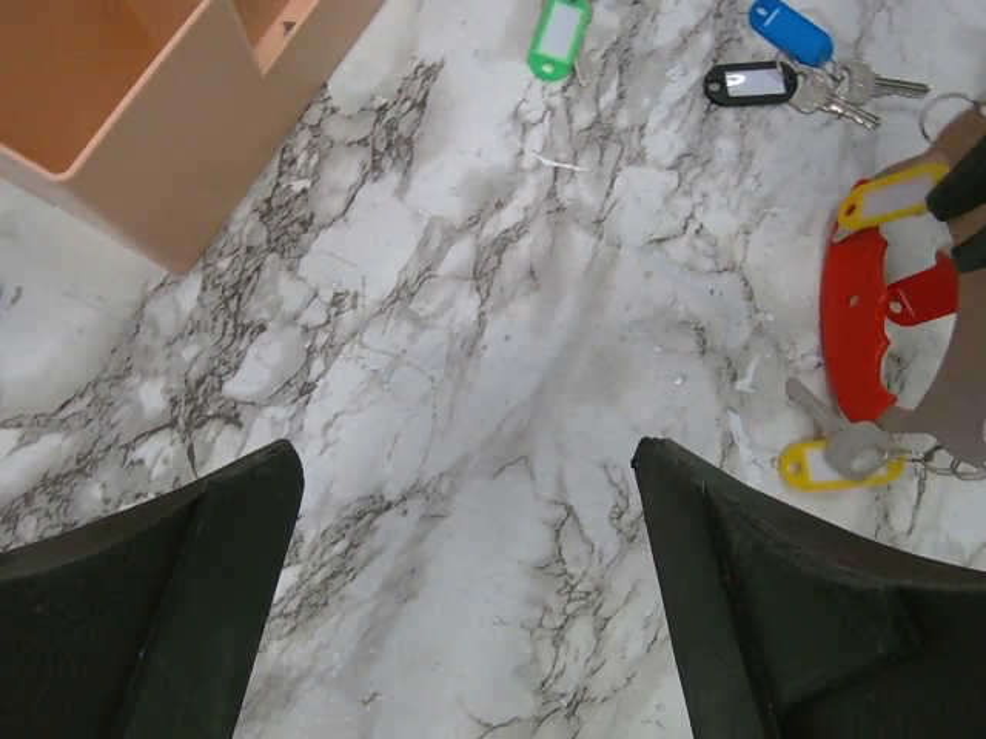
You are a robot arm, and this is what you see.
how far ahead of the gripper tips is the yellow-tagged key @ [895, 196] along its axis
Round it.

5 inches

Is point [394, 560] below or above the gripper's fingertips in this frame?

below

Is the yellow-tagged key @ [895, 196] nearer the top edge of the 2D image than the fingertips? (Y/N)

Y

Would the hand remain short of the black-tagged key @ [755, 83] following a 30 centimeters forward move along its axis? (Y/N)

N

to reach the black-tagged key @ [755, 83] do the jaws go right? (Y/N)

Y

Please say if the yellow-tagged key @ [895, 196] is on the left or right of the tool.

right

